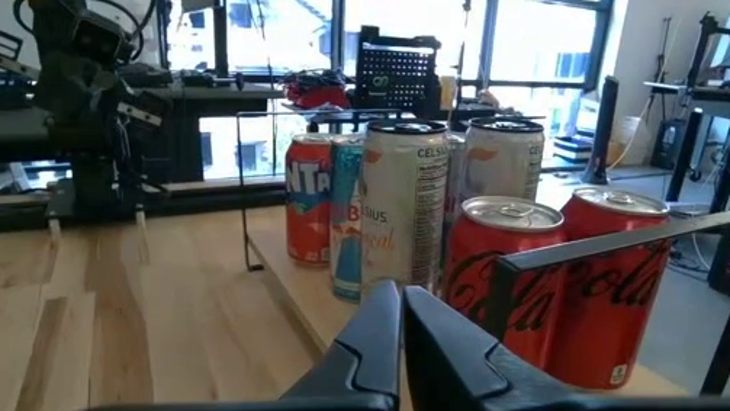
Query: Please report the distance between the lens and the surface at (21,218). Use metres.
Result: I'd say 0.632 m.
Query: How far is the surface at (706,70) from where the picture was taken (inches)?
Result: That's 125.0 in.
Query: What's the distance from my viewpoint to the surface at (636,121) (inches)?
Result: 204.5 in or so.
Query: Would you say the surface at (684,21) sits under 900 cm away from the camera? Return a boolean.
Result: True
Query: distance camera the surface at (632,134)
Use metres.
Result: 5.161 m or so.
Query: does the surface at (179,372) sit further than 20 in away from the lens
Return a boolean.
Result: False
